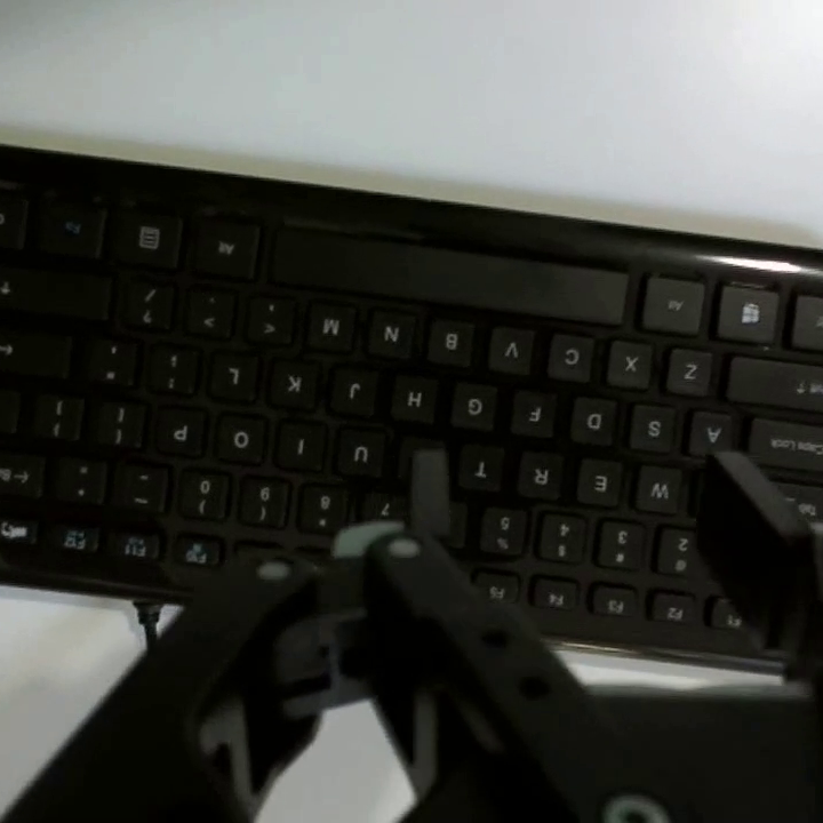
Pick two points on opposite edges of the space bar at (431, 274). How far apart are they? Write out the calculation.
True size ≈ 10.9 cm
Opposite edges: (275, 254), (625, 301)
Apparent size = sqrt((625 - 275)^2 + (301 - 254)^2) = 353 px
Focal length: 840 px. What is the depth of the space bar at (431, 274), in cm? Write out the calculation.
Distance = focal length * true size / apparent size = 840 * 10.9 / 353 = 25.9 cm
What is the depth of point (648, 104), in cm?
27.2
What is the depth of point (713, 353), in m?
0.263
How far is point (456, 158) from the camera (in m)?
0.274
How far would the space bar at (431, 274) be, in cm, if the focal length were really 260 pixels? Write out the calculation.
Distance = focal length * true size / apparent size = 260 * 10.9 / 353 = 8.0 cm
